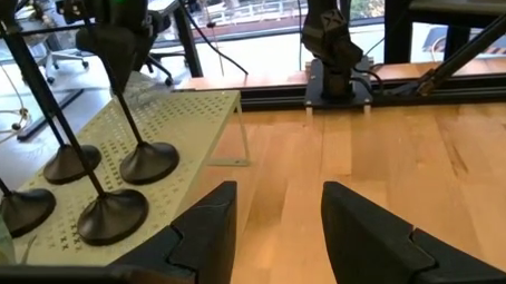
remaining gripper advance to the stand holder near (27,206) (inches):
9
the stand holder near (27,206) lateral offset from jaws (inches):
left 9
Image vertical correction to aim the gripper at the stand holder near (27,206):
down
